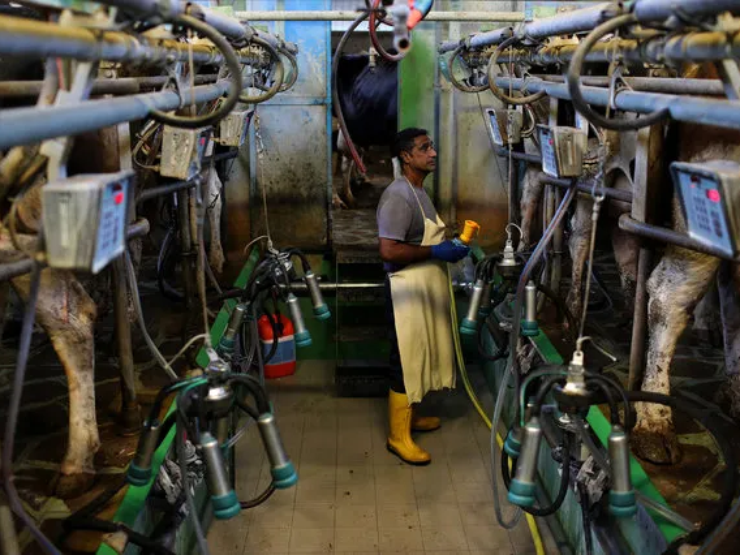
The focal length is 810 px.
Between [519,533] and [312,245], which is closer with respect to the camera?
[519,533]

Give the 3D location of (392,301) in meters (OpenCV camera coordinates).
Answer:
(0.15, 0.16, 5.41)

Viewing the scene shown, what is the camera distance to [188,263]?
221 inches

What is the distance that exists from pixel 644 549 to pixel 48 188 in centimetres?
276

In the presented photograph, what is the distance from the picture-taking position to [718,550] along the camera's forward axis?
10.5 ft

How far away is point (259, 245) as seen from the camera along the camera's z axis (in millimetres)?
7750

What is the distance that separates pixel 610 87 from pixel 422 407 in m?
3.99

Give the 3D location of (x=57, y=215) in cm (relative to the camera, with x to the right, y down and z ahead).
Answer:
(-72, -14, 189)

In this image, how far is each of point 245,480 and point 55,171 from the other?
351cm

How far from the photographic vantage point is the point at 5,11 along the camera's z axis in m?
3.68

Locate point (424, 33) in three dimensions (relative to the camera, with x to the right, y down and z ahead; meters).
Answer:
(0.51, -2.28, 7.61)

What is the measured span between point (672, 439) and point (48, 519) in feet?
9.23

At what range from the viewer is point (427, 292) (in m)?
5.45

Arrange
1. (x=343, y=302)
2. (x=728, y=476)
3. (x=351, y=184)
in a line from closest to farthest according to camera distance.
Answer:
(x=728, y=476)
(x=343, y=302)
(x=351, y=184)

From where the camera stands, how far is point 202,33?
8.16 feet

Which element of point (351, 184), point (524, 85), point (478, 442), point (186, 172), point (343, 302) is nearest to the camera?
point (186, 172)

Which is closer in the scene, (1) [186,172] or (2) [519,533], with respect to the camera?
(1) [186,172]

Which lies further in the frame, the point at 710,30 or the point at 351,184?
the point at 351,184

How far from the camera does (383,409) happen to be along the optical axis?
20.8 feet

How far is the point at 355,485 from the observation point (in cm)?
518

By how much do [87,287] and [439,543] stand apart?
2469mm

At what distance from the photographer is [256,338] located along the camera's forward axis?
4960 mm

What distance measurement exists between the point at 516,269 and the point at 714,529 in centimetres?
189
